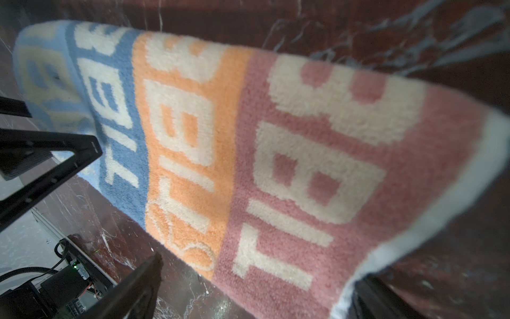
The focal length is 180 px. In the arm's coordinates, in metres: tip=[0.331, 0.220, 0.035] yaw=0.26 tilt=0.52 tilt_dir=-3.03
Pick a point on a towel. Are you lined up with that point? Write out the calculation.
Towel: pixel (291, 168)
Going straight down, the gripper lands at: (253, 252)
Offset right in the picture ≈ 0.015 m
Offset up in the picture ≈ 0.050 m
Picture right, in the arm's axes = (cos(yaw), sin(yaw)) = (cos(0.26), sin(0.26)) = (0.966, 0.257)
Picture up, in the arm's axes = (-sin(yaw), cos(yaw)) = (-0.257, 0.966)
Move = offset right · picture right + offset up · picture up = 0.015 · (0.966, 0.257) + 0.050 · (-0.257, 0.966) = (0.002, 0.052) m
New position = tip + move = (0.331, 0.220) + (0.002, 0.052) = (0.333, 0.272) m
Length of the move = √(0.002² + 0.052²) = 0.052 m
Lined up (within 0.02 m)? 0.052 ≥ 0.02, so no
